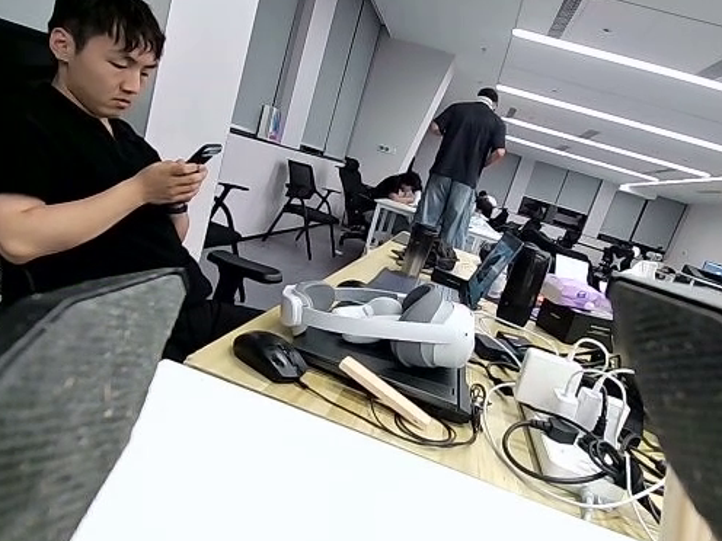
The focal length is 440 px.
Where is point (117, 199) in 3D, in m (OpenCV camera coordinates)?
(-0.453, -0.132, 0.869)

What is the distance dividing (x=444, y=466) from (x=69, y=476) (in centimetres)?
44.9

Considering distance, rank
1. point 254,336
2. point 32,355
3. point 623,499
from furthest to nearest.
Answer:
point 254,336, point 623,499, point 32,355

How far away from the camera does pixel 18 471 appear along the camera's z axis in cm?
5.4

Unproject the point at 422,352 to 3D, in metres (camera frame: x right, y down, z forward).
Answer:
(0.085, 0.113, 0.599)

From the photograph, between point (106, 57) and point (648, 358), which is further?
point (106, 57)

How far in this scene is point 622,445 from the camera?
547 millimetres

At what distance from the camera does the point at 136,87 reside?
944 millimetres

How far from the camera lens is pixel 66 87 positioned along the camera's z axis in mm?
912

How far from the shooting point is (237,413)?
17.83 inches

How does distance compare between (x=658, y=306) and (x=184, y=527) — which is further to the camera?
(x=184, y=527)

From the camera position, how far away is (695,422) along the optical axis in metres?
0.06

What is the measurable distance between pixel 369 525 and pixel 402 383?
22.8 centimetres

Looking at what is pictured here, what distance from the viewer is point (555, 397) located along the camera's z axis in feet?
1.91

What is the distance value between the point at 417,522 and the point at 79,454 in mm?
369

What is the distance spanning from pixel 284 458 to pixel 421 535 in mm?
136

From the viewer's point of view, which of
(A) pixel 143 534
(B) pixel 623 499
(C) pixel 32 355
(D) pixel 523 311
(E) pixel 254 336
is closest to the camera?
(C) pixel 32 355

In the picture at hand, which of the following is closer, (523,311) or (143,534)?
(143,534)

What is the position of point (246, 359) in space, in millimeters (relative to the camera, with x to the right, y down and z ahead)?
(-141, 111, 560)

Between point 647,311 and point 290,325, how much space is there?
22.71 inches

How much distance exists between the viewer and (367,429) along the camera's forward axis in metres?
0.49

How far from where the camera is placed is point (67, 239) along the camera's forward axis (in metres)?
0.84

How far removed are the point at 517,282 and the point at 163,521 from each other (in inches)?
39.50
